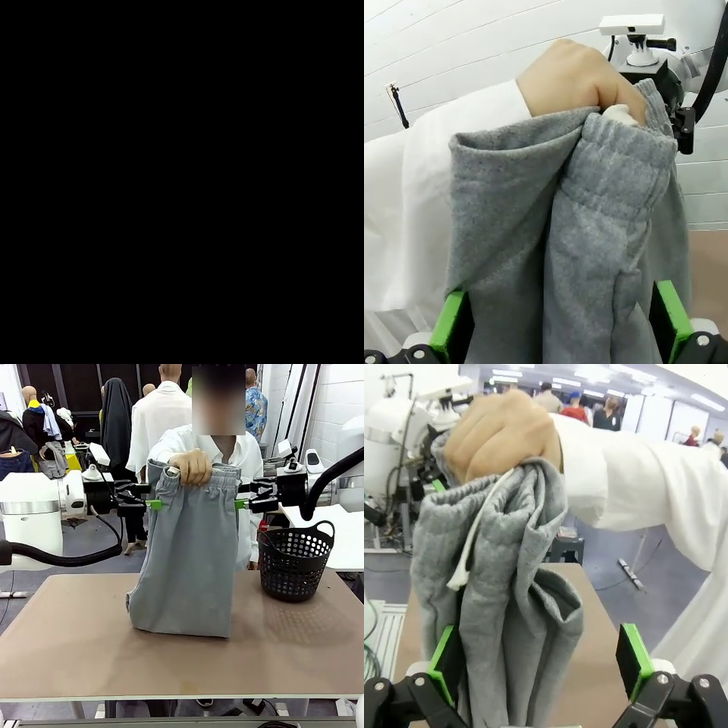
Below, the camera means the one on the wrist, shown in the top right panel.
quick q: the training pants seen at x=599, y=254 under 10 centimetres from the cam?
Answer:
no
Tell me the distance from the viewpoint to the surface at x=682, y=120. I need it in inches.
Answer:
13.0 inches
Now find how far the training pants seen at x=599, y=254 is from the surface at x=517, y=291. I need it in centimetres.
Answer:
4.0 centimetres
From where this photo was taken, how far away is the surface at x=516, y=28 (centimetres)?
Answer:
177.1 centimetres
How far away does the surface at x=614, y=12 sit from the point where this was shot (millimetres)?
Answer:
1562 millimetres
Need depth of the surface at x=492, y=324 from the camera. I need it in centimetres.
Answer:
13.9 centimetres
